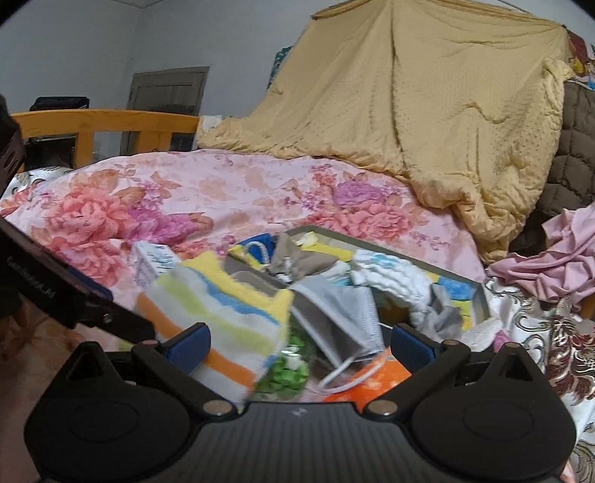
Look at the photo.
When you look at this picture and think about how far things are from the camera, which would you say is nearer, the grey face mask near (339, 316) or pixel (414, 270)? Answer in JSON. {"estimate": "grey face mask near (339, 316)"}
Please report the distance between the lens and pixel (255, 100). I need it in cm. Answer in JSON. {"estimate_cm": 139.0}
